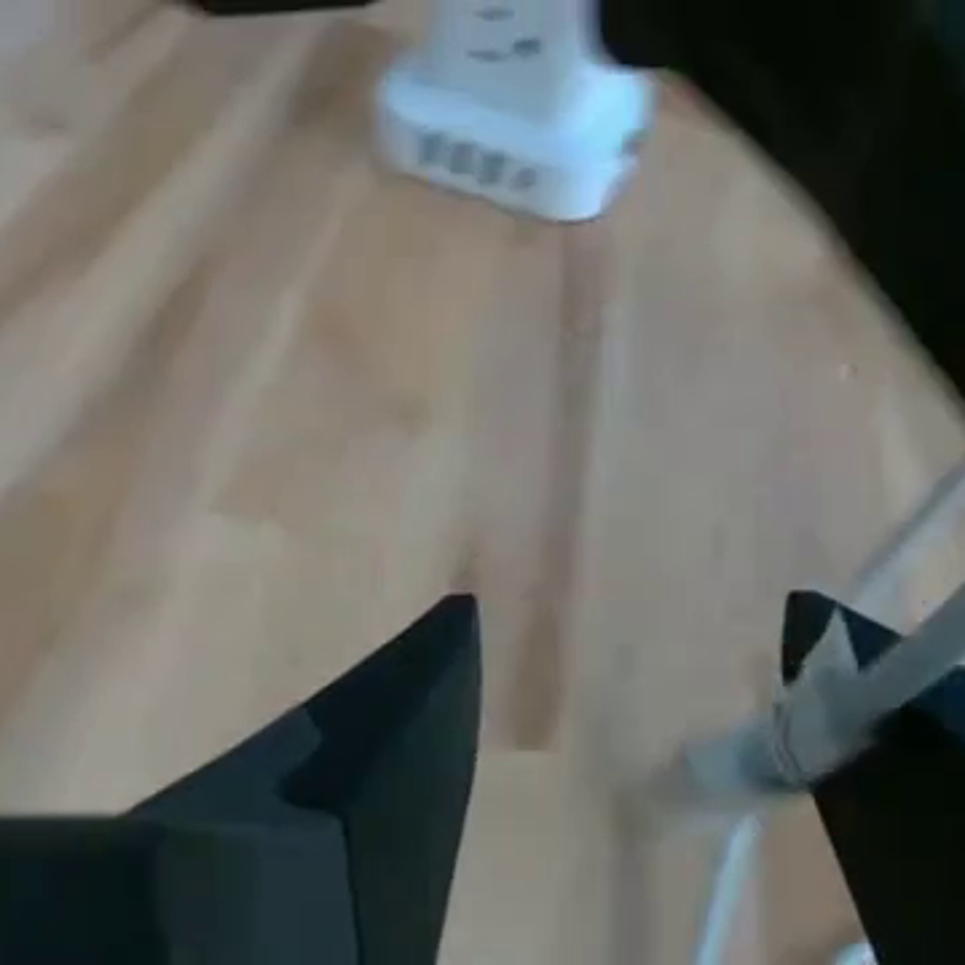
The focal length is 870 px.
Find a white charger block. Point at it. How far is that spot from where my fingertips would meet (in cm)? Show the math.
Where the fingertips would meet: at (642, 632), depth: about 10.9 cm
White charger block: at (513, 119), depth: about 28.5 cm
Ahead = object depth - fingertip depth = 28.5 - 10.9 = 17.6 cm
Right of the fingertips: about -2.5 cm
Down from the fingertips: about -13.8 cm
Straight-line distance = sqrt(ahead^2 + right^2 + down^2) = sqrt(17.6^2 + (-2.5)^2 + (-13.8)^2) = 22.5 cm
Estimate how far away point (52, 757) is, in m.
0.16
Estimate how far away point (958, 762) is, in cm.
6.9
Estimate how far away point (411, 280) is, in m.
0.27
